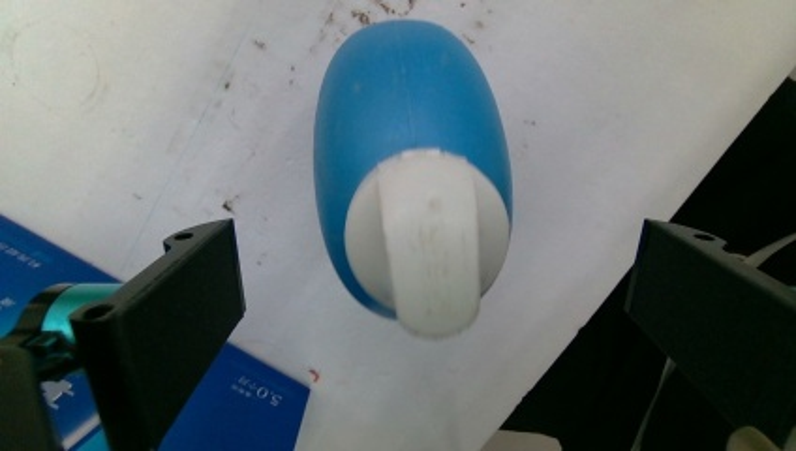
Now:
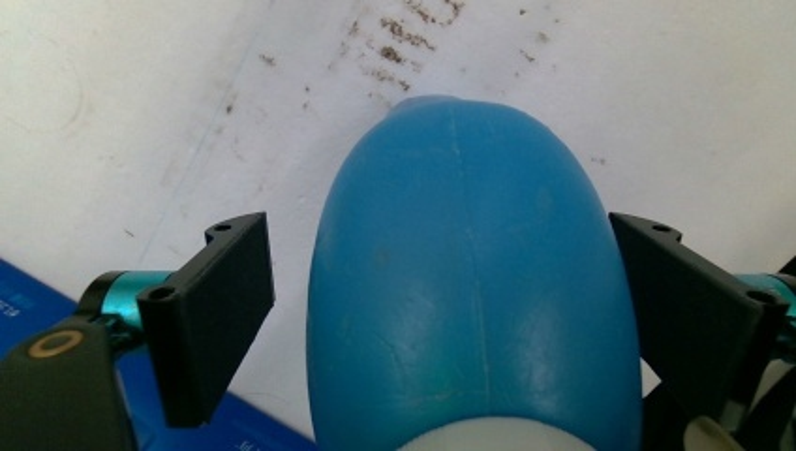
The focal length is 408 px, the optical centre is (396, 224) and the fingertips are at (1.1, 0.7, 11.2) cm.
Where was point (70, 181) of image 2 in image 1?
[85, 151]
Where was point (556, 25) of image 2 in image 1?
[489, 15]
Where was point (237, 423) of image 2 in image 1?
[234, 363]
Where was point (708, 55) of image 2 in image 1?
[607, 38]
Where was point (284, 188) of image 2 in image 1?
[274, 152]
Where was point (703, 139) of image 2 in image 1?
[610, 104]
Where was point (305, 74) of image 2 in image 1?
[290, 56]
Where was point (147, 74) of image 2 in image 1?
[156, 57]
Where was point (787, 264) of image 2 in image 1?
[683, 204]
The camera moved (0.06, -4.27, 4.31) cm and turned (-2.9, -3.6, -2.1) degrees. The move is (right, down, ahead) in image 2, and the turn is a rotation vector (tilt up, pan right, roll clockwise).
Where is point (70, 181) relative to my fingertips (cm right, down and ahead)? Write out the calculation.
Match in image 1: (85, 151)
Lens distortion: small
Without the rotation = (85, 151) rotated by (2.9, 3.6, 2.1) degrees = (124, 123)
Shift in y = 123 − 181 = -58 px
Pixels from centre = 123 − 224 = -101 px
Depth = (focal length × move down − pixels from centre × move ahead) / shift = (408 × (-4.27) − (-101) × 4.31) / (-58) = (-1742.16 − (-435.31)) / (-58) = -1306.85 / (-58) = 22.5 cm
Right of the camera ≈ -18.2 cm
Down from the camera ≈ -2.4 cm
From the fingertips = (right, down, depth) − fingertips = (-18.2, -2.4, 22.5) − (1.1, 0.7, 11.2) = (-19.3, -3.1, 11.3) cm
Between the fingers? no
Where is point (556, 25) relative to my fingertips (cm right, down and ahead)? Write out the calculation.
Match in image 1: (489, 15)
Lens distortion: small
Without the rotation = (489, 15) rotated by (2.9, 3.6, 2.1) degrees = (528, -12)
Shift in y = -12 − 25 = -37 px
Pixels from centre = -12 − 224 = -236 px
Depth = (focal length × move down − pixels from centre × move ahead) / shift = (408 × (-4.27) − (-236) × 4.31) / (-37) = (-1742.16 − (-1017.16)) / (-37) = -725 / (-37) = 19.6 cm
Right of the camera ≈ 7.8 cm
Down from the camera ≈ -9.6 cm
From the fingertips = (right, down, depth) − fingertips = (7.8, -9.6, 19.6) − (1.1, 0.7, 11.2) = (6.7, -10.3, 8.4) cm
Between the fingers? no
